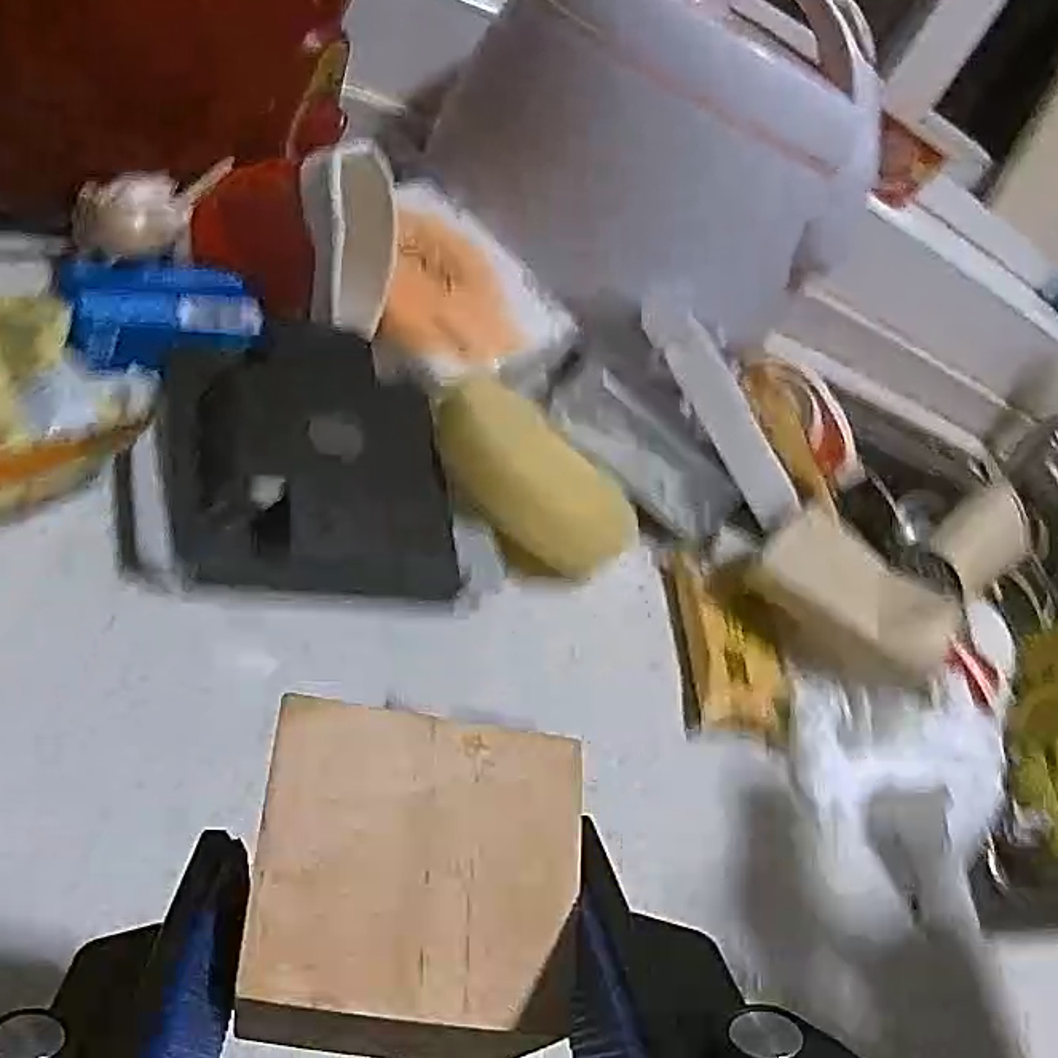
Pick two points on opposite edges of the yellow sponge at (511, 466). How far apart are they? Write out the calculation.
Actual size ≈ 8.7 cm
Endpoints: (440, 397), (608, 559)
Apparent size = √((608 − 440)² + (559 − 397)²) = 233 px
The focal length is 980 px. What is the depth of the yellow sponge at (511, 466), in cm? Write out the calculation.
Depth = focal length × actual size / apparent size = 980 × 8.7 / 233 = 36.6 cm
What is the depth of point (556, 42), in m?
0.381
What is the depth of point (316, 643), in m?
0.308
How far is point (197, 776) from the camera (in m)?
0.261
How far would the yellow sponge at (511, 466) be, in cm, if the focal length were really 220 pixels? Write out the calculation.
Depth = focal length × actual size / apparent size = 220 × 8.7 / 233 = 8.2 cm
